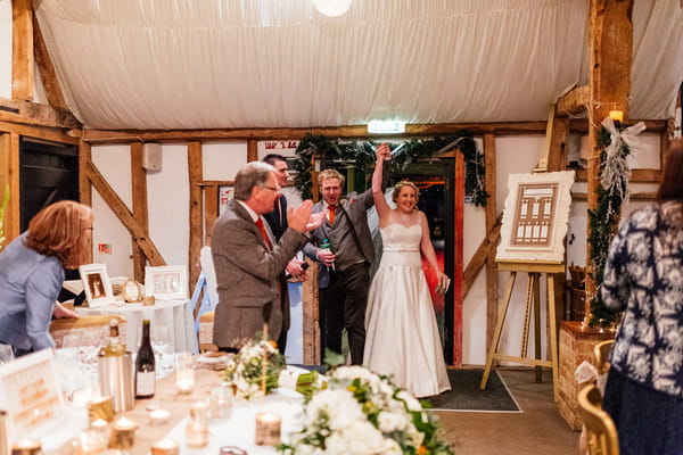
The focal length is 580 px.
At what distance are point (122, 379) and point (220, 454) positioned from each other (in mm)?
495

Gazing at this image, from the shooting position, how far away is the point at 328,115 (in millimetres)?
5516

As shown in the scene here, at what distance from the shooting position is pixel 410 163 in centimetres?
550

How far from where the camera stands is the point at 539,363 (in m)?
4.40

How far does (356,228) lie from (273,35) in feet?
6.02

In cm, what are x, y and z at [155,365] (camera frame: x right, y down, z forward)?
(-66, 49, 207)

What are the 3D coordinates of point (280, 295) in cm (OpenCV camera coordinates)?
(-31, 34, 295)

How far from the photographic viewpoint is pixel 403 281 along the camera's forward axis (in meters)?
4.30

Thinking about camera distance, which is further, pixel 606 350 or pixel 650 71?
pixel 650 71

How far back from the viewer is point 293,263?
3.34 meters

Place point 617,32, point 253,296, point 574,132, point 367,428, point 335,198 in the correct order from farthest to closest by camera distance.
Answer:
point 574,132, point 335,198, point 617,32, point 253,296, point 367,428

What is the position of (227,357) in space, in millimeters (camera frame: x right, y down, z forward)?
(-461, 525, 2336)

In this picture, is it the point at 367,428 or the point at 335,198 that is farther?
the point at 335,198

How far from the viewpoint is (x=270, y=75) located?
521 cm

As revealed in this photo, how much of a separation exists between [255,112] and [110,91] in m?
1.36

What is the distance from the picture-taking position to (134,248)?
5.91 metres

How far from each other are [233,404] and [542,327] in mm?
4225

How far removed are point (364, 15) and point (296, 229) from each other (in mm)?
2883

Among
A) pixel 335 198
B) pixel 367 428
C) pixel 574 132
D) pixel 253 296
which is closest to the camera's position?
pixel 367 428

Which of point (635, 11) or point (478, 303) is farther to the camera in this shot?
point (478, 303)

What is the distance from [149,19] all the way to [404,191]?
2.64m

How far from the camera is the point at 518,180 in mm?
4777

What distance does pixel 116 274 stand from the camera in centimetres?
598
